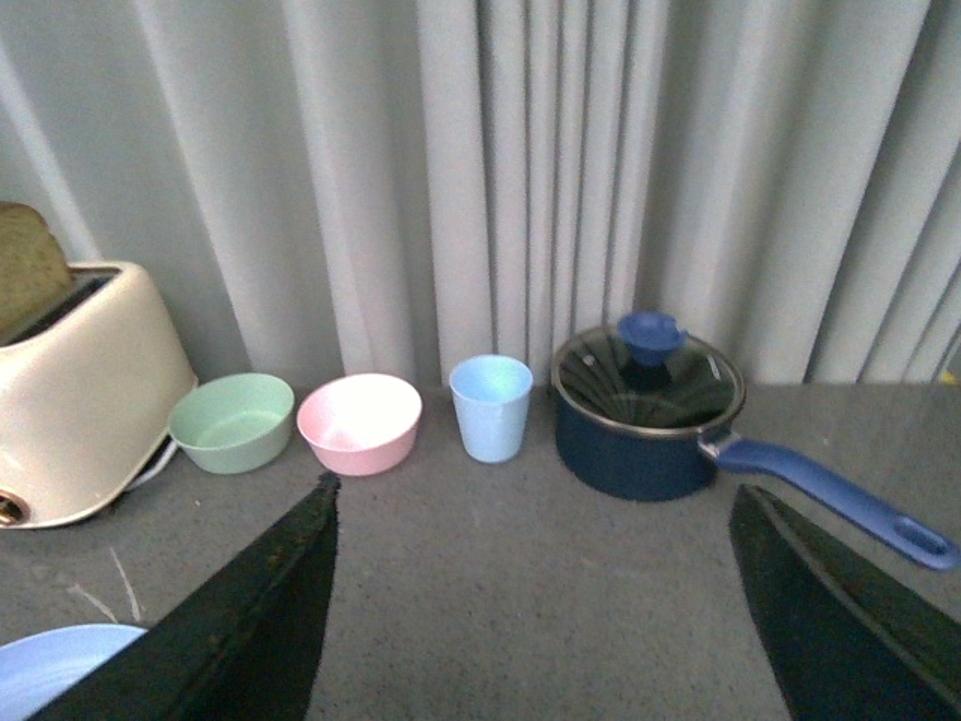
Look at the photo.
Q: In this image, is the light blue plate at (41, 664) less than 30 cm from the tips of the fingers?
A: no
